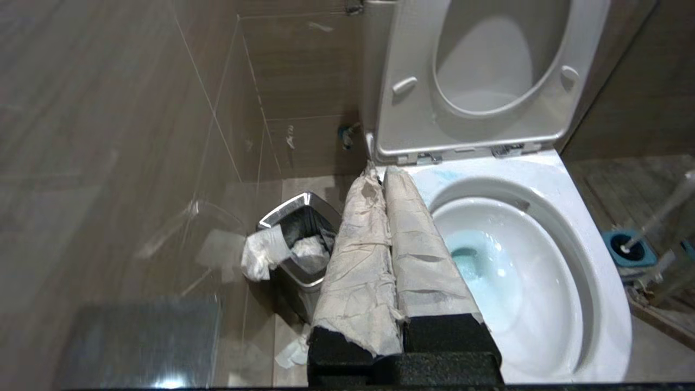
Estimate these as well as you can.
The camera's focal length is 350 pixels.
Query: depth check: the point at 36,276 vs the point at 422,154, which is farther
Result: The point at 422,154, by depth.
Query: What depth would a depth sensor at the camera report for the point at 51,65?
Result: It's roughly 24.9 centimetres from the lens.
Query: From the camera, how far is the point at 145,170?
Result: 37.1 centimetres.
